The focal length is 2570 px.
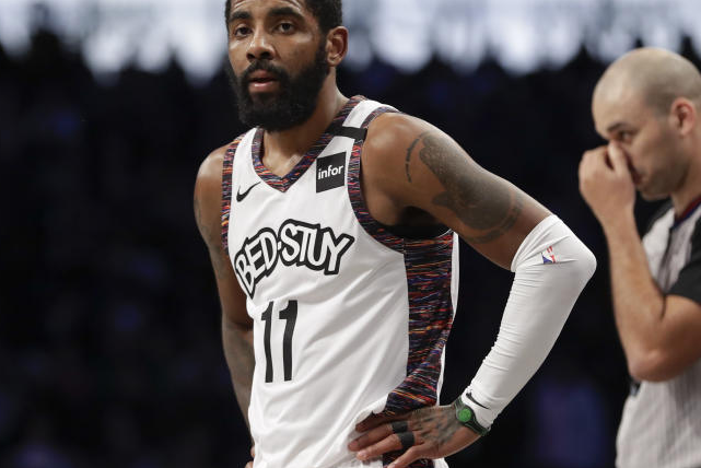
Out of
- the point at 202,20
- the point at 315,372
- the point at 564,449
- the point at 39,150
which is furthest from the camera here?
the point at 202,20

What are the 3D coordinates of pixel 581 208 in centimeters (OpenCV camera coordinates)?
(225, -25, 2507)

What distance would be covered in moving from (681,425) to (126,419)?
52.8ft

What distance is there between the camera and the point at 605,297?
24692mm

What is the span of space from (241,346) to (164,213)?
18.0 meters

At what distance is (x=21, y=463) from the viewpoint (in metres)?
22.5

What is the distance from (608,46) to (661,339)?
22.7 metres

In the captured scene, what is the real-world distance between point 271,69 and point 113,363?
1689 cm

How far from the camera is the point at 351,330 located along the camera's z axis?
6995 millimetres

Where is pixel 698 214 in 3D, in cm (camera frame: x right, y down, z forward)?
(103, -6, 758)

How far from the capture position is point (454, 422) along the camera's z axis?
22.6ft

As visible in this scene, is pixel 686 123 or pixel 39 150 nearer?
pixel 686 123

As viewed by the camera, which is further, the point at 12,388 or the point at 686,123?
the point at 12,388

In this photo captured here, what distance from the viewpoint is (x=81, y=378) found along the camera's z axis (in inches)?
925

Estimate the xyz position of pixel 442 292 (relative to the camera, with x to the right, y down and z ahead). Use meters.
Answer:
(0.26, 0.16, 7.14)

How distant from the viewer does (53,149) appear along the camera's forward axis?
27.3 metres

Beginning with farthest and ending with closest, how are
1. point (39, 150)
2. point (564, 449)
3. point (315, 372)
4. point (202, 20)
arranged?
point (202, 20)
point (39, 150)
point (564, 449)
point (315, 372)

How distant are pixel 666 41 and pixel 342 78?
450cm

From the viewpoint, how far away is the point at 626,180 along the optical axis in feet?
24.9

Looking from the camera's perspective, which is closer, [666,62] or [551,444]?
[666,62]

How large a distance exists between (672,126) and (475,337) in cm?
1632

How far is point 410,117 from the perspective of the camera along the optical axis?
724cm

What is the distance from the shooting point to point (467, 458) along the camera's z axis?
890 inches
